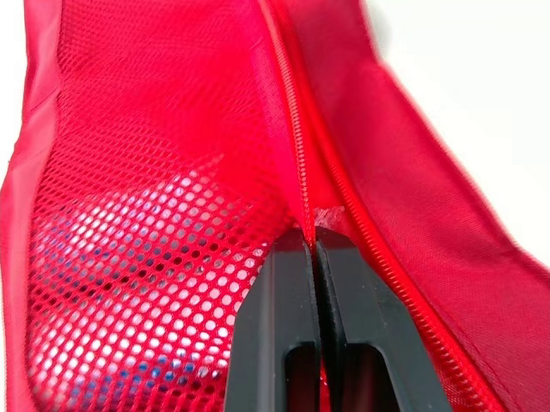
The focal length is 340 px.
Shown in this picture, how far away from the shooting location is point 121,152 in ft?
0.421

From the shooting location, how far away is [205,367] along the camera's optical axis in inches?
3.54

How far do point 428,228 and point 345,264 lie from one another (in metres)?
0.041

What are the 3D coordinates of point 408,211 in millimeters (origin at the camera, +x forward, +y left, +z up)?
(102, -40, -2)

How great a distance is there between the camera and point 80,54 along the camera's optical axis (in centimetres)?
16.8

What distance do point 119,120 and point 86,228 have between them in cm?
4.8

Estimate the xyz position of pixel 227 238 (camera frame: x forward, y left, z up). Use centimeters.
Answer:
(10.1, 1.4, -1.0)

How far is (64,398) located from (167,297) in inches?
1.61

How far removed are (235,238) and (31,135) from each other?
4.90 inches

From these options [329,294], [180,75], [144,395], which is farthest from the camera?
[180,75]

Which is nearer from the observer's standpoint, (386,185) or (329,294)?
(329,294)

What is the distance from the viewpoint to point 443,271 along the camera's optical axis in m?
0.094

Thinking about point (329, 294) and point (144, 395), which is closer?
point (329, 294)

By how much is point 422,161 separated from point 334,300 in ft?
0.208

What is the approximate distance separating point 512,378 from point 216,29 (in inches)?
6.02

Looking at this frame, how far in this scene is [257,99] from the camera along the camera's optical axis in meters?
0.115

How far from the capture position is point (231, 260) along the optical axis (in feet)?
0.325

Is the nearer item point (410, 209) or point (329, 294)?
point (329, 294)

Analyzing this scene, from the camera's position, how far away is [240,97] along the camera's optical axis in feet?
0.394

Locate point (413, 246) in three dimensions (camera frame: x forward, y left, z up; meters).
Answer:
(0.098, -0.040, -0.012)

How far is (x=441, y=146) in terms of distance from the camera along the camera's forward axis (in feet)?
0.349

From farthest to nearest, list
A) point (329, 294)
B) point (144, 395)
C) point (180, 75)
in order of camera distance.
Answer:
point (180, 75) → point (144, 395) → point (329, 294)

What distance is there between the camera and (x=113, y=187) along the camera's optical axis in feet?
0.393
